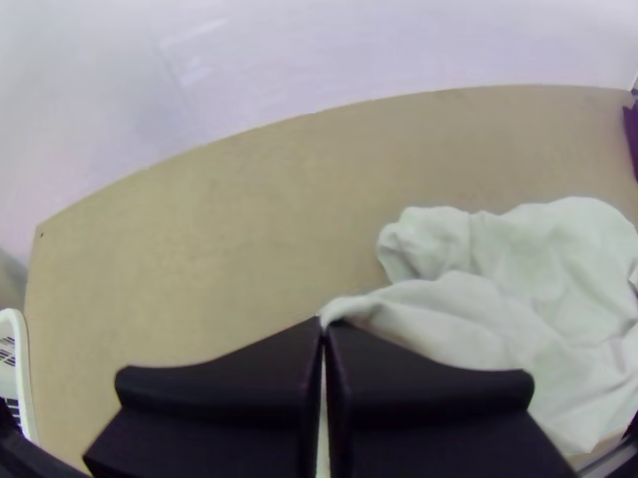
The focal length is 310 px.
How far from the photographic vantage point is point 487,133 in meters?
0.289

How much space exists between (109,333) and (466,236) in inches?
12.15

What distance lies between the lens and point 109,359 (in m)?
0.214

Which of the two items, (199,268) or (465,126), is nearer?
(199,268)

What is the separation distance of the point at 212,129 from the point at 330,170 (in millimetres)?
249

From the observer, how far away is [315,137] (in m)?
0.301

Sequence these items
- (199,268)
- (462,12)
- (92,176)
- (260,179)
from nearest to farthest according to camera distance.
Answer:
(199,268) → (260,179) → (462,12) → (92,176)

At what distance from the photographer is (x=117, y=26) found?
0.236 meters

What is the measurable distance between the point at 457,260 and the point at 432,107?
8.36 inches

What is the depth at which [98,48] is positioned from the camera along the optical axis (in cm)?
24.7

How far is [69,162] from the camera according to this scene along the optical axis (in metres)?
0.365

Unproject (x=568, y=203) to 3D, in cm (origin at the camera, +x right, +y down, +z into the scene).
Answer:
(21.8, -3.3, 20.1)

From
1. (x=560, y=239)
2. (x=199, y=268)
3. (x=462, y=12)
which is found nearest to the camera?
(x=560, y=239)

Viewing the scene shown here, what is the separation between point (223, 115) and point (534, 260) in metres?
0.424

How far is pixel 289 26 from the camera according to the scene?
0.316m

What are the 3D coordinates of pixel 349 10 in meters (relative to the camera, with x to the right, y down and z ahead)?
(0.038, -0.293, 0.309)

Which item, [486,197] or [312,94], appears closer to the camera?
[486,197]

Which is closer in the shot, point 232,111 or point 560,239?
point 560,239

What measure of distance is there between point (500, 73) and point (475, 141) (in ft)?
0.973

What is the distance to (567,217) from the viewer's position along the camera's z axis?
190mm

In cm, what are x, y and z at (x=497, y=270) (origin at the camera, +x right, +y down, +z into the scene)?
(12.1, 2.1, 18.1)

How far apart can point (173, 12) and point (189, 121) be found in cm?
17.4

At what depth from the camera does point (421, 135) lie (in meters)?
0.291
